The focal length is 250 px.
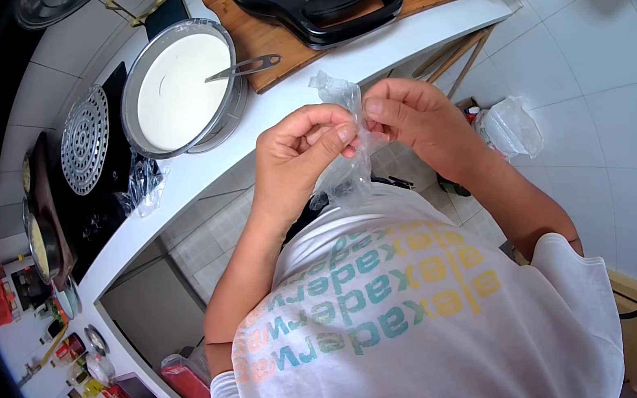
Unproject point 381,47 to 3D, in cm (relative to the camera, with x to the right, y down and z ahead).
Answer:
(13.3, -34.0, 47.1)

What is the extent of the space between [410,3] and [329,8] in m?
0.237

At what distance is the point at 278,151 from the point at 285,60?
1.203 feet

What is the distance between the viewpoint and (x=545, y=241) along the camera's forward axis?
16.0 cm

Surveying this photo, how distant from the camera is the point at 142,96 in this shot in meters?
0.427

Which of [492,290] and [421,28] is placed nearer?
[492,290]

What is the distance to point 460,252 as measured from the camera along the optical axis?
169mm

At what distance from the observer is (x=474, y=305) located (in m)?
0.138

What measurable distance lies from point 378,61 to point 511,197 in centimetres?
43.0

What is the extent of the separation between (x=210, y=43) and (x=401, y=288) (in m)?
0.544

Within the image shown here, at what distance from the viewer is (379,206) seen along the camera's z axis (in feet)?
0.997

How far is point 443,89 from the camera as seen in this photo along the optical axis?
1196mm

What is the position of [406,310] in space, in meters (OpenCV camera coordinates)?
(0.057, 0.075, 0.149)

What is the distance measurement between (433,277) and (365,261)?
0.189ft

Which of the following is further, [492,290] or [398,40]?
[398,40]

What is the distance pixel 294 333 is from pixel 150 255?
1.288 metres

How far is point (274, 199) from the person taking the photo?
7.43 inches

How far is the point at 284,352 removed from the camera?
168mm

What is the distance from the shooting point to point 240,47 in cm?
45.6

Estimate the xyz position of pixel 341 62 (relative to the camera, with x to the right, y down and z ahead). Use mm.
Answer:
(43, -294, 484)
